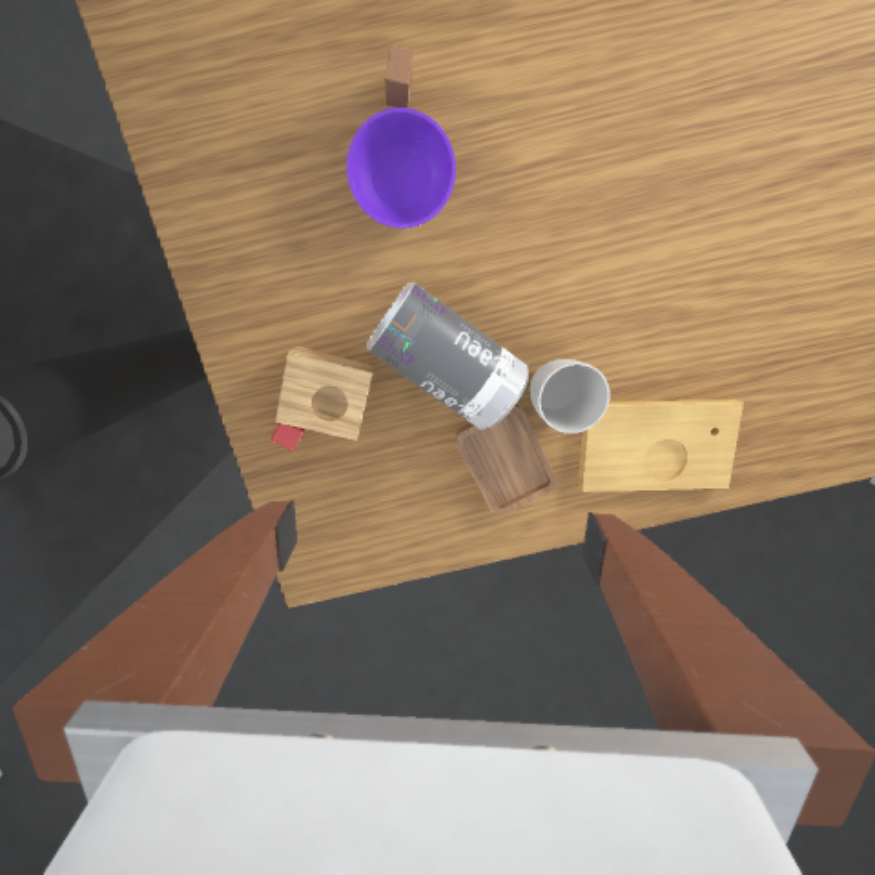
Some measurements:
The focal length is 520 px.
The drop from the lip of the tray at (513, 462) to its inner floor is 8 millimetres.
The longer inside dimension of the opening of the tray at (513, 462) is 80 millimetres.
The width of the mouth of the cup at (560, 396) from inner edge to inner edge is 55 millimetres.
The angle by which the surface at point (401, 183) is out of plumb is 90°.
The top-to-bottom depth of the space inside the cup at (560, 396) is 51 millimetres.
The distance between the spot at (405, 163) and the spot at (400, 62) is 71 millimetres.
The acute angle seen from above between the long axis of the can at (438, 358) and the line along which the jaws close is 34°.
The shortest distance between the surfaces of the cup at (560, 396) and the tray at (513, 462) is 10 millimetres.
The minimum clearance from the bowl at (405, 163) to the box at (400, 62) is 8 millimetres.
